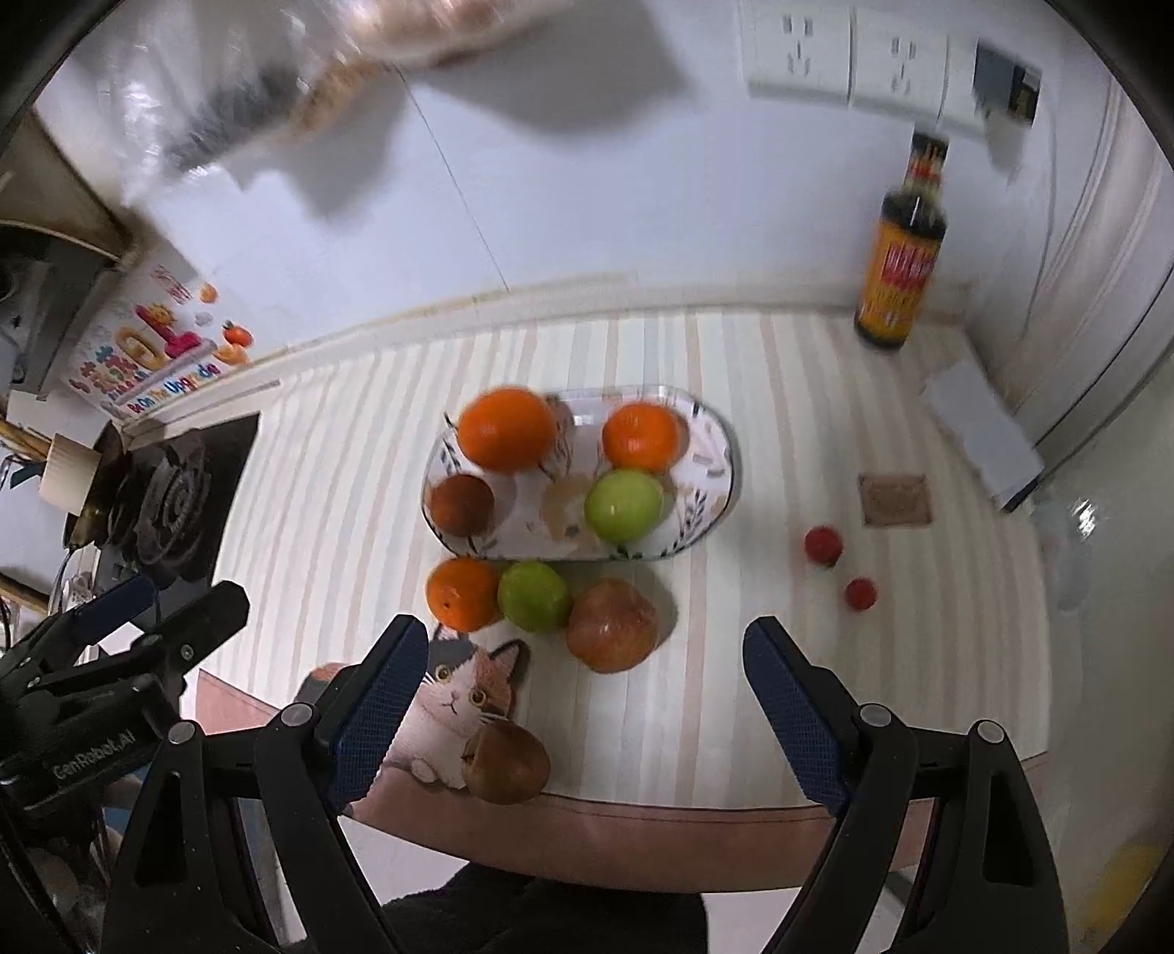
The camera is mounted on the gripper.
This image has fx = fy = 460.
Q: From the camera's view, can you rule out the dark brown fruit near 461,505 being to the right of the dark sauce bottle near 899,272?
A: yes
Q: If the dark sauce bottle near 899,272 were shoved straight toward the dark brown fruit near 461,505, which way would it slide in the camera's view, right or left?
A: left
